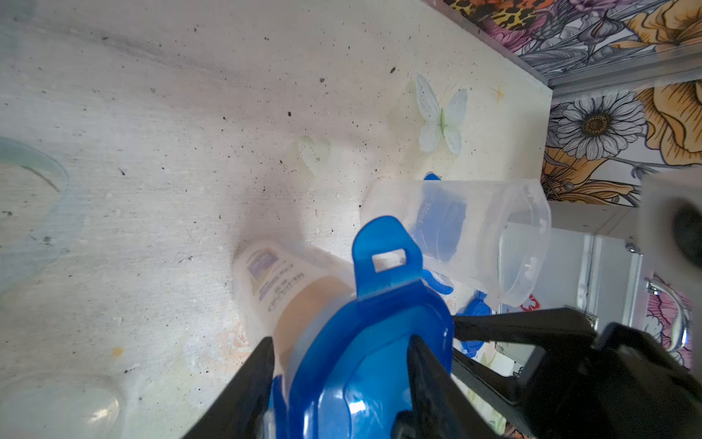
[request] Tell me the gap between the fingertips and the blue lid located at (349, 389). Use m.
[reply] ~0.012 metres
